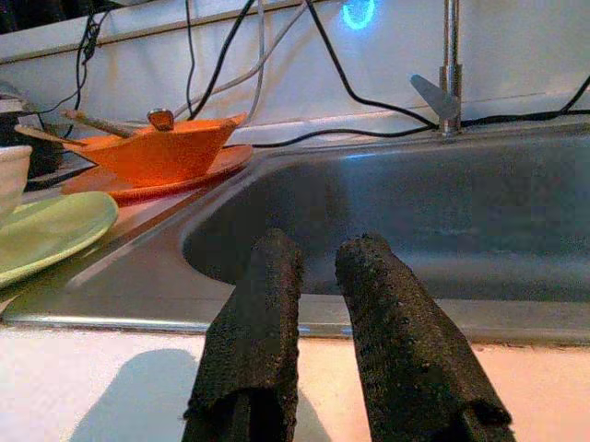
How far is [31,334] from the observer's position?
0.156 m

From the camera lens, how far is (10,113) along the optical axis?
1.972 ft

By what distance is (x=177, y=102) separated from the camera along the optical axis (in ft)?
1.958

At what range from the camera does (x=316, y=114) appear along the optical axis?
56.5cm

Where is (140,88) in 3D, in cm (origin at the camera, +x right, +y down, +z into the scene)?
(-25.5, -21.3, 60.7)

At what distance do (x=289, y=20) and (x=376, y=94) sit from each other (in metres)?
0.156

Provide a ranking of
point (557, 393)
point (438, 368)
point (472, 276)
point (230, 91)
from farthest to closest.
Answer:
point (230, 91) → point (472, 276) → point (557, 393) → point (438, 368)

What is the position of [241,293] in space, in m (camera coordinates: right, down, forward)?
(-0.011, 0.016, 0.076)

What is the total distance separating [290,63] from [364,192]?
0.223 metres

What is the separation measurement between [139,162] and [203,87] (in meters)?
0.267

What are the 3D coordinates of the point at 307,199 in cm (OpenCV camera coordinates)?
(1.6, -2.3, 47.0)

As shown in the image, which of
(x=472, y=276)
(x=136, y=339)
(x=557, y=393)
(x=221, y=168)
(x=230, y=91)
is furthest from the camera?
(x=230, y=91)

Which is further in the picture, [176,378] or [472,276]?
[472,276]

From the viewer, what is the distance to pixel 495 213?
1.487 feet

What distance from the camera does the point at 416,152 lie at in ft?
1.507

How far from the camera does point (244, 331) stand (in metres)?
0.065

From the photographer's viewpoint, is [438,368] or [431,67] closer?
[438,368]

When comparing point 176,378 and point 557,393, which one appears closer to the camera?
point 557,393

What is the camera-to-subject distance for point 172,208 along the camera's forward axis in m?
0.322

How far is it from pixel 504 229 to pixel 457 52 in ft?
0.802

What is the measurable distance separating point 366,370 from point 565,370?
0.063 m

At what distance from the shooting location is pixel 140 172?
0.361 m

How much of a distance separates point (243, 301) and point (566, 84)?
582 mm
